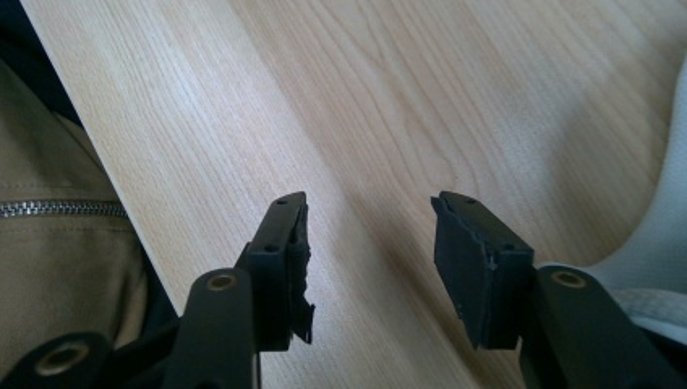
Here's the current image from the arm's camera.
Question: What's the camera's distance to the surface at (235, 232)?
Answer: 13.8 centimeters.

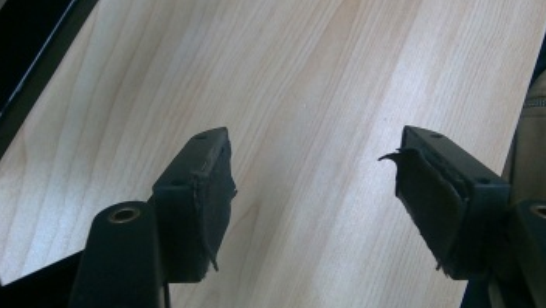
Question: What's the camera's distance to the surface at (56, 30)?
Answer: 17.5 centimeters.

